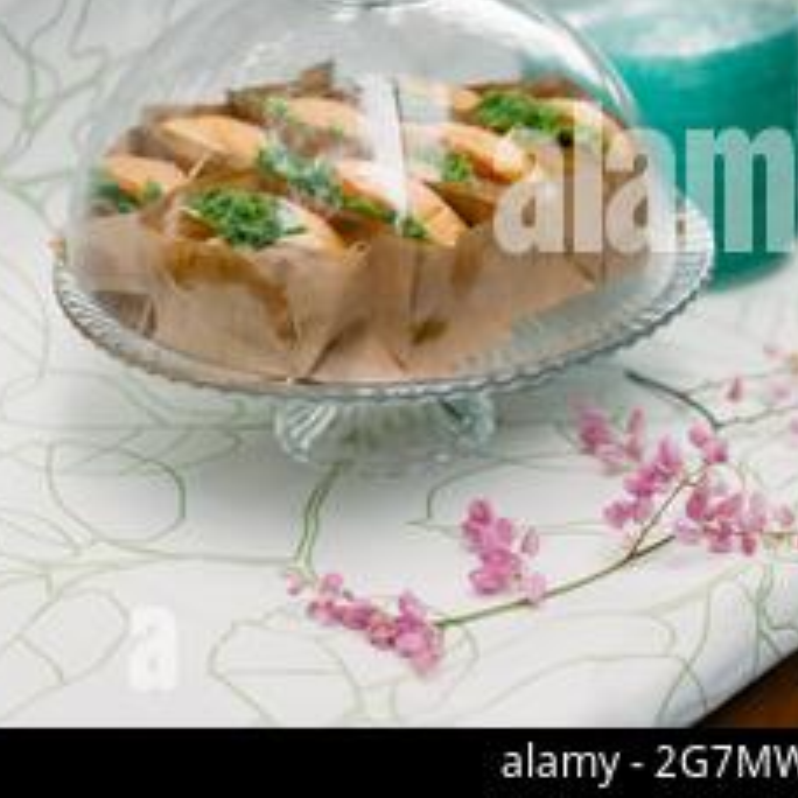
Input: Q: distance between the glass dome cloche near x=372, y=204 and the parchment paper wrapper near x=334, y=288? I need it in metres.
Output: about 0.042 metres
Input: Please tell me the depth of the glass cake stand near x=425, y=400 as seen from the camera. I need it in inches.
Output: about 59.0 inches
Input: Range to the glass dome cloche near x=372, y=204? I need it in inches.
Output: about 58.8 inches
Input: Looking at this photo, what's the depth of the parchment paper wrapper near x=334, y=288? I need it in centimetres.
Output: about 147.4 centimetres
